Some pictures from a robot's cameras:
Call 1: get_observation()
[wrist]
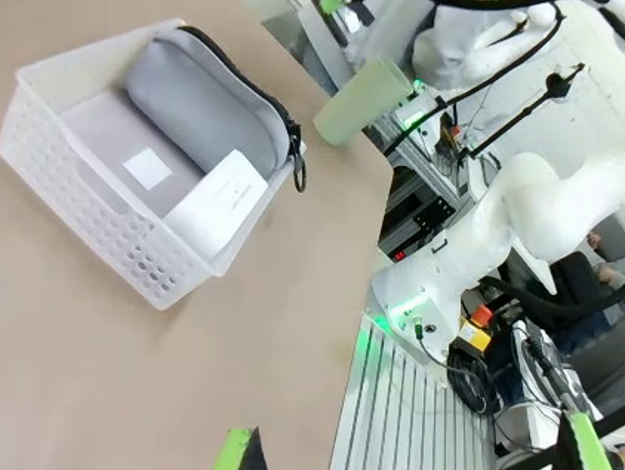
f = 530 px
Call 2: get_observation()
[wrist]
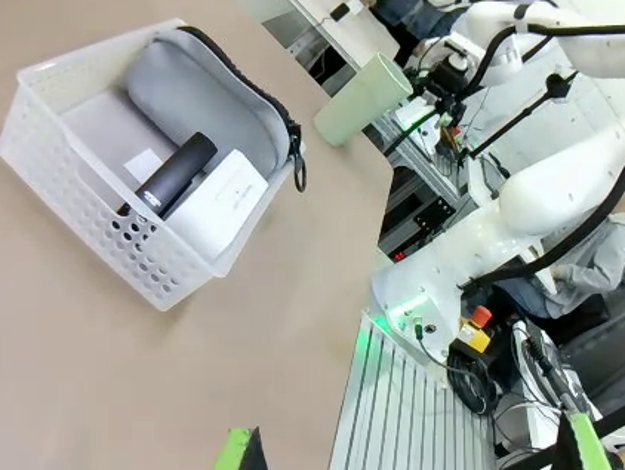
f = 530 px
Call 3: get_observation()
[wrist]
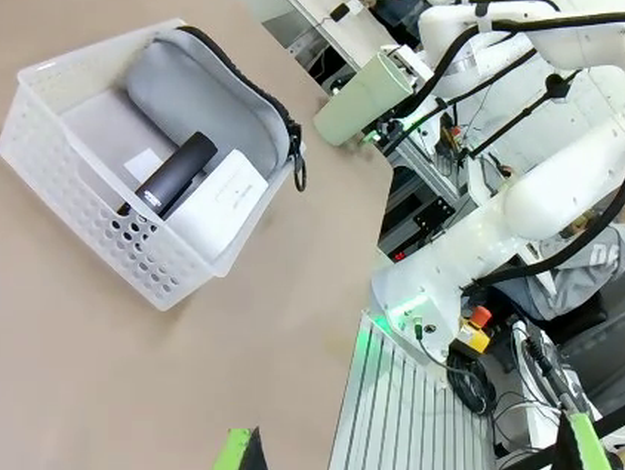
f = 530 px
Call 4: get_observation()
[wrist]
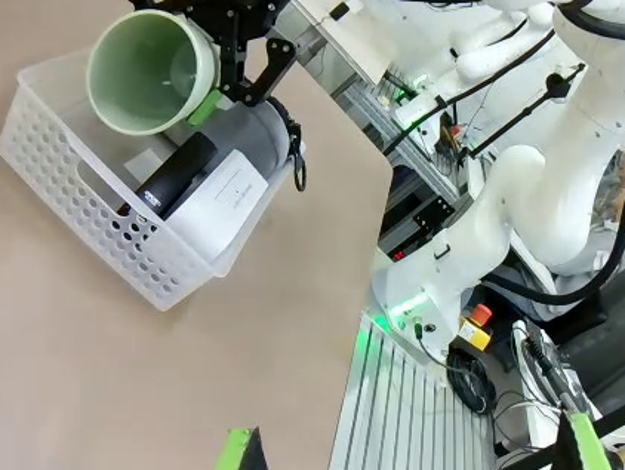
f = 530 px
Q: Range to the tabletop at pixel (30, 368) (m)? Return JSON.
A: {"result_m": 0.302}
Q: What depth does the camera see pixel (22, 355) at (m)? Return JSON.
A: {"result_m": 0.305}
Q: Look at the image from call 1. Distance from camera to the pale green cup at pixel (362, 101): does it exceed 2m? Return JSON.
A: {"result": false}
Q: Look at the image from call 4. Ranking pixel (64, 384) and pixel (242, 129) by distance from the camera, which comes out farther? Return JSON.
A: {"result": "pixel (242, 129)"}
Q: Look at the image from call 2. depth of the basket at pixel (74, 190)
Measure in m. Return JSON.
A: {"result_m": 0.376}
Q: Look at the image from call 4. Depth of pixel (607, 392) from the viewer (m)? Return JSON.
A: {"result_m": 2.461}
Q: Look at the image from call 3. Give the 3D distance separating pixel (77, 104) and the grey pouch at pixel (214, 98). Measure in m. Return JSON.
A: {"result_m": 0.139}
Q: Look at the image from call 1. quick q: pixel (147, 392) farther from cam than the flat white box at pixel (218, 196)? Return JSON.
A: {"result": false}
